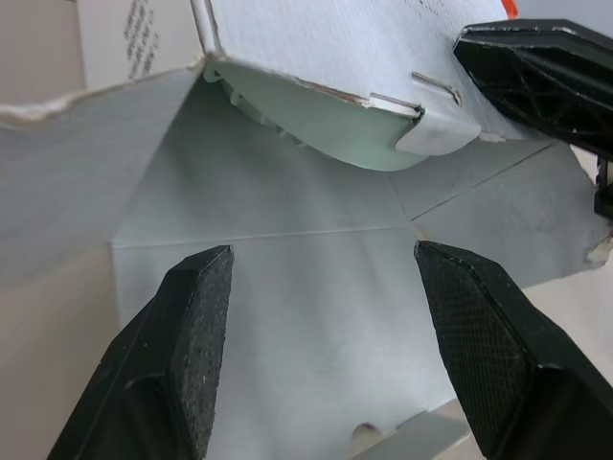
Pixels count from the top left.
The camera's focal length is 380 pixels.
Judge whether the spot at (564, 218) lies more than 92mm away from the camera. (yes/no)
Yes
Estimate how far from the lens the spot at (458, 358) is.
77mm
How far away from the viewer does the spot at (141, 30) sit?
71mm
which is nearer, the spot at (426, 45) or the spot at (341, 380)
The spot at (426, 45)
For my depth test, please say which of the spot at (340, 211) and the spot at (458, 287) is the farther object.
The spot at (340, 211)
